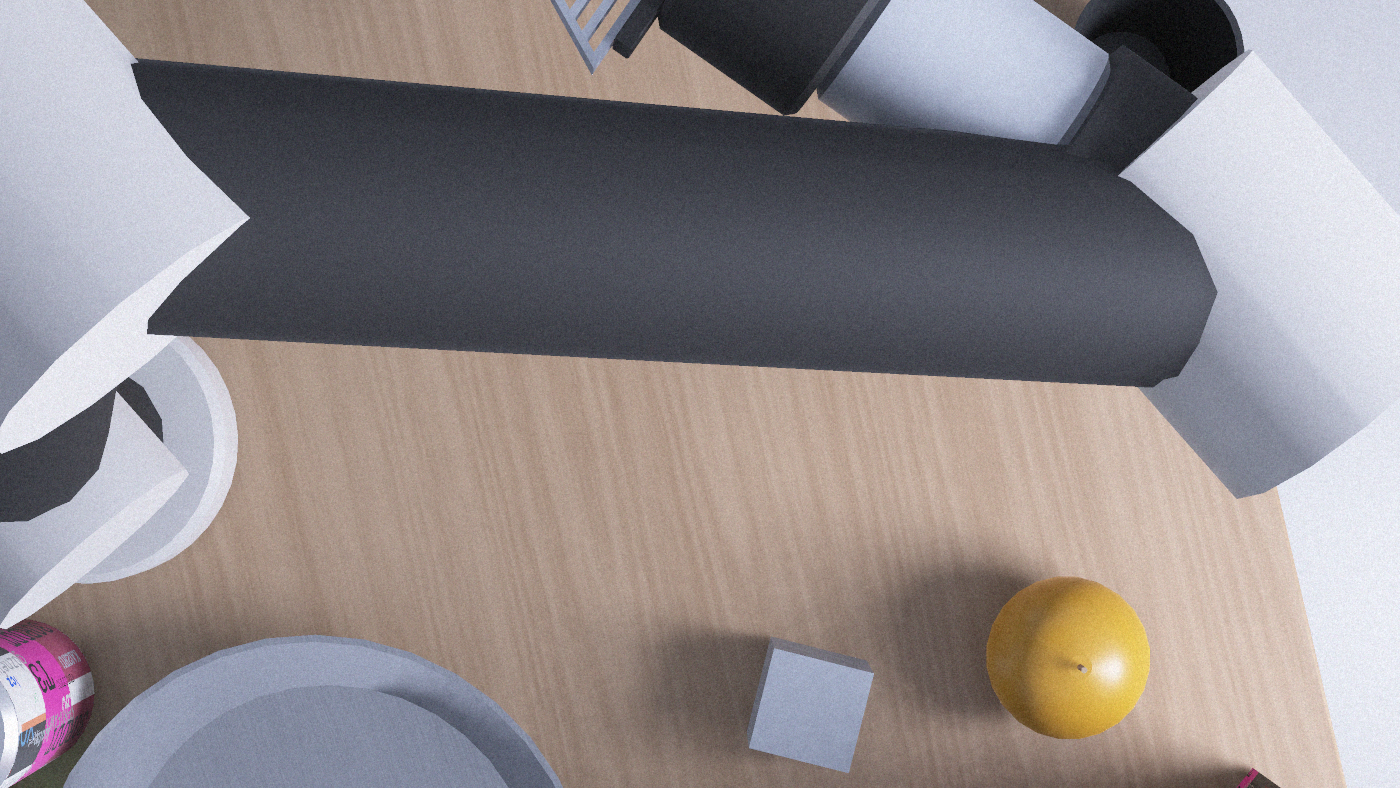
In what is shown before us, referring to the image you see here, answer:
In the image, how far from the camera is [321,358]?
101.8cm

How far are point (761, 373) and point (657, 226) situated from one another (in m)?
0.420

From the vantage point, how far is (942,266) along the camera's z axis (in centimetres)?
62.7

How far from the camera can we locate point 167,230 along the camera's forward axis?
548mm

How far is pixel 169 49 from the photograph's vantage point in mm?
1017

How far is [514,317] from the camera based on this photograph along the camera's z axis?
23.74 inches

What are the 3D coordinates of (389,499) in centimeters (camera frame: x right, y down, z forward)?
(-13.8, 4.7, 101.9)

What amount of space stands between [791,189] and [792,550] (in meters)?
0.423

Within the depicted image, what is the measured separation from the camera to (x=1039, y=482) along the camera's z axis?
1019 mm

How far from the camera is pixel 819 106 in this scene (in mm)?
1017

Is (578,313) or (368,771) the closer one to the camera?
(578,313)

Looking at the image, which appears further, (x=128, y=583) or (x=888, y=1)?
(x=128, y=583)

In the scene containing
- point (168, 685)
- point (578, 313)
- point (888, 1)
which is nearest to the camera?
point (578, 313)

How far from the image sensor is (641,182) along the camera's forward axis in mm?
602

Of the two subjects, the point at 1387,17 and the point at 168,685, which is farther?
the point at 1387,17

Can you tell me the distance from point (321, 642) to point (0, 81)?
1.526 feet

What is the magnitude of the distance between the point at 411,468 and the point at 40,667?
0.588 feet

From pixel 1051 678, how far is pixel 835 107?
1.173 ft

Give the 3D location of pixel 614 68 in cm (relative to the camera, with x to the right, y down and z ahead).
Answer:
(-3.8, -14.4, 101.7)

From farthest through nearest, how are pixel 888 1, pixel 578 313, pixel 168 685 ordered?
pixel 168 685 → pixel 888 1 → pixel 578 313

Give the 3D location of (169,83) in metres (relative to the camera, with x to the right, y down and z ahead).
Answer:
(-0.133, -0.078, 0.576)

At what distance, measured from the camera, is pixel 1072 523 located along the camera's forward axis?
3.343 feet

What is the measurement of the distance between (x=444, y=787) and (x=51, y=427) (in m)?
0.446
